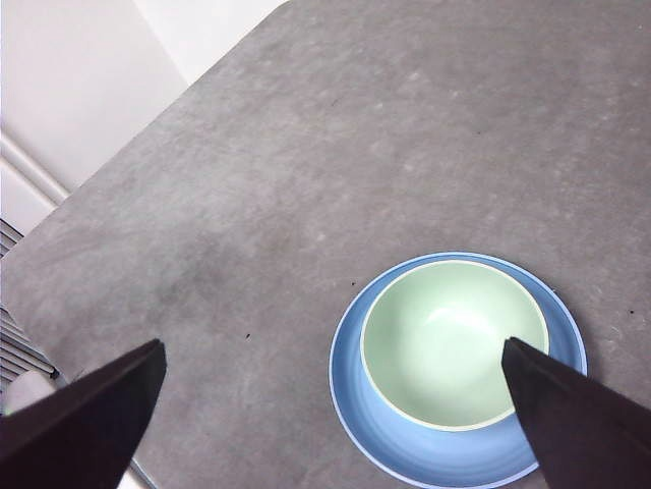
How far off is the spot at (x=283, y=218) from the spot at (x=342, y=278)? Measure in centimeters. Digits only.
12.9
Would the spot at (x=342, y=278) be farther from the viewpoint than the spot at (x=283, y=218)? True or false?
false
Need to know how much deeper the spot at (x=109, y=94) is than the spot at (x=610, y=264). Measure in centimeters. Digits only.
96.3
How far are the spot at (x=102, y=109) and the spot at (x=109, y=94) from each other? Measure in centimeters. Digits only.
5.0
The spot at (x=558, y=341) to the spot at (x=610, y=264), how far? Measure in centimeters. Digits only.
9.3
Find the distance between the spot at (x=558, y=341) and the camera. Measure in centimeters. Digits only.
36.1
